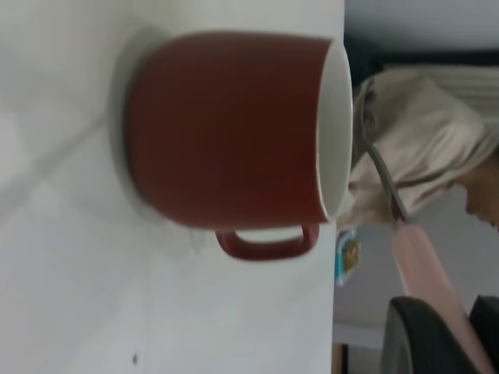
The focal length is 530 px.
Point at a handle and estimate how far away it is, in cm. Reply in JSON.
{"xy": [237, 248], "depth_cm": 29.1}
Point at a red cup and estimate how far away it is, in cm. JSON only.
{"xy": [239, 121], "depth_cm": 20.4}
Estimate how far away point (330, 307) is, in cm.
69.5
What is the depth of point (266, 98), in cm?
20.1
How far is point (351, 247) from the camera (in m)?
1.416
